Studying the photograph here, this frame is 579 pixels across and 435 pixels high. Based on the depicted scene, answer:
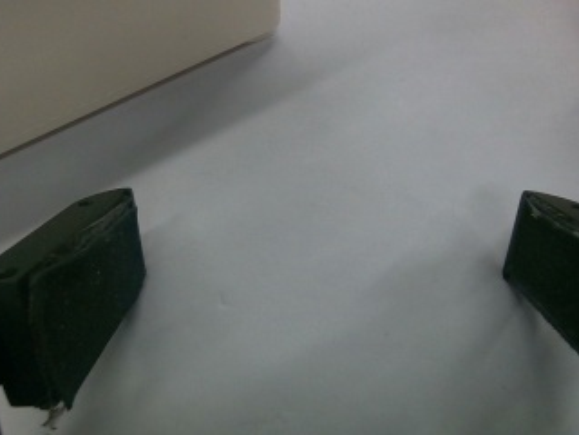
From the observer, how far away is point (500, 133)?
4.10 inches

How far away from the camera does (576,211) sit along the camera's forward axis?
0.074 meters

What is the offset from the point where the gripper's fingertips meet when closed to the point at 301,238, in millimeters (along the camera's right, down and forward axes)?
(-10, -3, -22)

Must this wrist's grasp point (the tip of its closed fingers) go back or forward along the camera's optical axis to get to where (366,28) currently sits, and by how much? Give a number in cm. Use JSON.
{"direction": "forward", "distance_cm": 2.0}

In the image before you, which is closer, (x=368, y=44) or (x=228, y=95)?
(x=228, y=95)

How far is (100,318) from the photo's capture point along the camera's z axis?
7.4 cm

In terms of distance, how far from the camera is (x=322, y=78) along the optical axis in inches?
4.86

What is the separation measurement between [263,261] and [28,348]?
0.151ft

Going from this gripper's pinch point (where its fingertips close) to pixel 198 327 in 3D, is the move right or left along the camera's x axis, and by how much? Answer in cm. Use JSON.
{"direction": "left", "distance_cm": 3.2}

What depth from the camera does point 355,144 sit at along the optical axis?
0.102 metres

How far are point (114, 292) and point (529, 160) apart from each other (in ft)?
0.341

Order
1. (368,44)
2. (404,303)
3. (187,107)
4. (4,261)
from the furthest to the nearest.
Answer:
(368,44) → (187,107) → (404,303) → (4,261)

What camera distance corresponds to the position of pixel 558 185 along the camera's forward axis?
0.320 ft

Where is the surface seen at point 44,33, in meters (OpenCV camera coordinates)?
(-0.054, -0.041, 0.088)

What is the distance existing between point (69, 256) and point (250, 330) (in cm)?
3.8

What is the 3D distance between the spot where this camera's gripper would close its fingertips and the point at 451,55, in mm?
69

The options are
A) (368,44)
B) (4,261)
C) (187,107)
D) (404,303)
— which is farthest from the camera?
(368,44)

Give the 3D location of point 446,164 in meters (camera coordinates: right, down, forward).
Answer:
(0.040, -0.014, 0.100)

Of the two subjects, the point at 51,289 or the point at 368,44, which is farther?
the point at 368,44

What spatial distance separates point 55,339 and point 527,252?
89 millimetres

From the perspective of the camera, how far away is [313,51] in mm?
128

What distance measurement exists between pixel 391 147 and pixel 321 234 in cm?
3.1

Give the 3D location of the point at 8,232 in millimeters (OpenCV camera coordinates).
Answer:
(-66, 4, 93)

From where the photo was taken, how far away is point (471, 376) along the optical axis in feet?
0.265

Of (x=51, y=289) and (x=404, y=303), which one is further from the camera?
(x=404, y=303)

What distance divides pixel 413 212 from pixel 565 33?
0.325 feet

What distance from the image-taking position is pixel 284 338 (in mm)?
84
